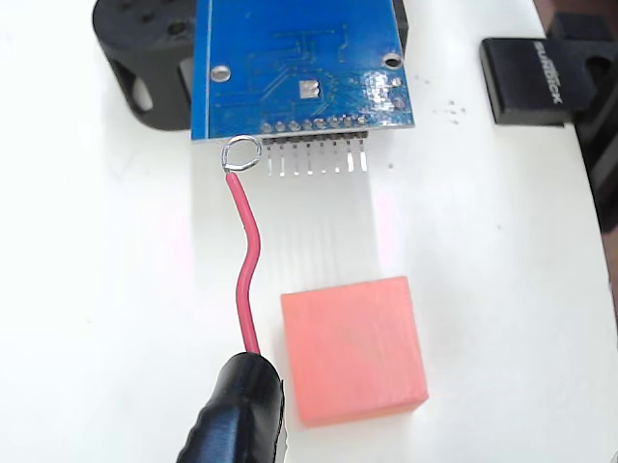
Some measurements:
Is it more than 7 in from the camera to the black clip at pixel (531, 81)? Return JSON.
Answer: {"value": true}
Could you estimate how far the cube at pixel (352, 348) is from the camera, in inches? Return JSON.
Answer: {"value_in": 10.1}
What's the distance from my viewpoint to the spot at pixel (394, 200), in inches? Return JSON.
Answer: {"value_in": 13.0}
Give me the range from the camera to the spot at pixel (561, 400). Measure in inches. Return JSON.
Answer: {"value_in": 11.5}
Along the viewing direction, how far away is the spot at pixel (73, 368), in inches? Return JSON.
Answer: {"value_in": 11.8}
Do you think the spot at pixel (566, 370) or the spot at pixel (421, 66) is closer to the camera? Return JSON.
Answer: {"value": "spot at pixel (566, 370)"}
